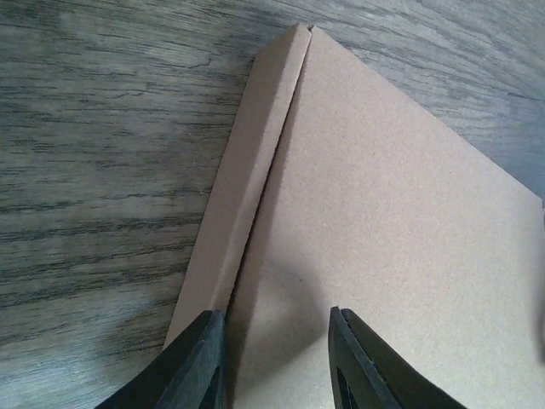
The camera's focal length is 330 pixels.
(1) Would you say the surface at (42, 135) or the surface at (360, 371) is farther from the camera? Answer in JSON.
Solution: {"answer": "surface at (42, 135)"}
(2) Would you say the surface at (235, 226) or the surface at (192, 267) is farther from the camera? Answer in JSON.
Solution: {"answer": "surface at (192, 267)"}
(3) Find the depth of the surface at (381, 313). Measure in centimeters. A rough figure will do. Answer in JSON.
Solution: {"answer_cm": 11}
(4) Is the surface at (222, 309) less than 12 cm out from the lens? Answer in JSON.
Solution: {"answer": true}
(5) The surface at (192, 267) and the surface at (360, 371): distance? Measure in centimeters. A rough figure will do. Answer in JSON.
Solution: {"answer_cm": 7}
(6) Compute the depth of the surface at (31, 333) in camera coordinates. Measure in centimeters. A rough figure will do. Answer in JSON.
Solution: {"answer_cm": 10}
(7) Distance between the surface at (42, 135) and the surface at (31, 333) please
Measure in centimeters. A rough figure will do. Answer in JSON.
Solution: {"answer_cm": 6}
